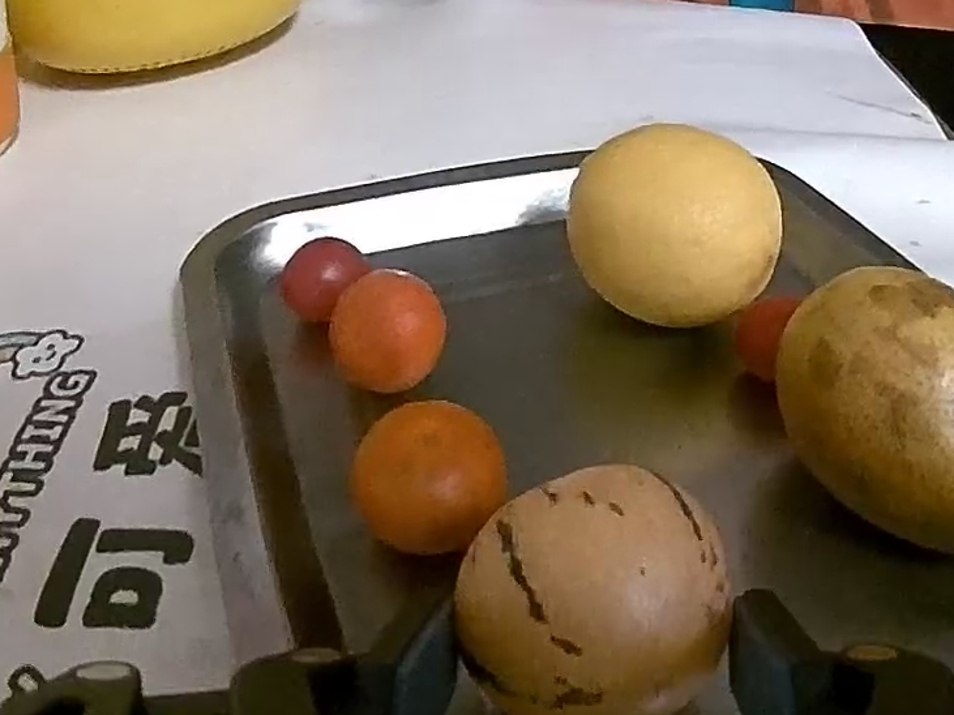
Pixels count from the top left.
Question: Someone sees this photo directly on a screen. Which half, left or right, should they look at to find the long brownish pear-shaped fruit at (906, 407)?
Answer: Right.

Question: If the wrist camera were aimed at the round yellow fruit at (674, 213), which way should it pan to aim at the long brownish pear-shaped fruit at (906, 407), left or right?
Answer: Right.

